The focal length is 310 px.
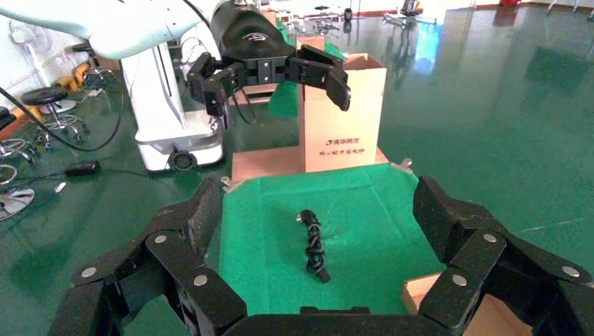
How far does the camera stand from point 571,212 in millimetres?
1563

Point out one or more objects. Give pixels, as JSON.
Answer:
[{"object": "tall cardboard carton", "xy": [340, 113]}, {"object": "power cord", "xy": [312, 246]}]

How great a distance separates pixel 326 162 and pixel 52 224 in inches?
64.13

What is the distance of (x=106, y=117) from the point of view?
2910mm

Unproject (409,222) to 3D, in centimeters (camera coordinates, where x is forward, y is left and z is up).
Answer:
(79.9, -28.9, -13.3)

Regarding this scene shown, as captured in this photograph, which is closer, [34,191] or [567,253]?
[567,253]

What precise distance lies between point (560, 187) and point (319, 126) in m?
1.460

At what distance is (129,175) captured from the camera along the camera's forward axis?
2.155 metres

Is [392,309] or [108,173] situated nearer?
[392,309]

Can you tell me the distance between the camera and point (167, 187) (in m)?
2.018

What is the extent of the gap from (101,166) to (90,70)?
2.093 meters

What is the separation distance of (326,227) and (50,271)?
1.501 meters

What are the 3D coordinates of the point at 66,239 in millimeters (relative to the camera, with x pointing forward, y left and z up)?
(1651, 1267, -373)

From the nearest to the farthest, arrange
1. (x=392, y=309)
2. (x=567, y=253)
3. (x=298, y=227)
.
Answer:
(x=392, y=309) → (x=298, y=227) → (x=567, y=253)

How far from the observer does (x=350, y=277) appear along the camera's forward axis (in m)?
0.665

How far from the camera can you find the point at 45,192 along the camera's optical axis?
2010 millimetres

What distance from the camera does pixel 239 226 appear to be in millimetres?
815

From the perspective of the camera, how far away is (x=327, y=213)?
0.843 m
